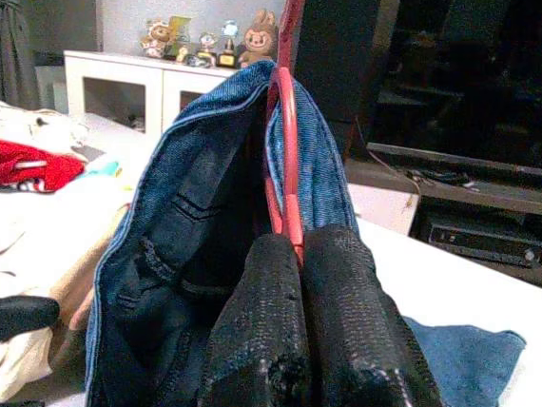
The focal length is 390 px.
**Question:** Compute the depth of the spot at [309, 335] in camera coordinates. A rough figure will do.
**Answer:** 0.07 metres.

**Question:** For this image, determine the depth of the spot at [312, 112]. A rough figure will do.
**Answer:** 0.15 metres.

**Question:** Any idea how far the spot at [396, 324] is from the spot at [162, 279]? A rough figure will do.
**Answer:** 0.18 metres.

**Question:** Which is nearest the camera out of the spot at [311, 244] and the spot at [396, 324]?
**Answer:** The spot at [396, 324].

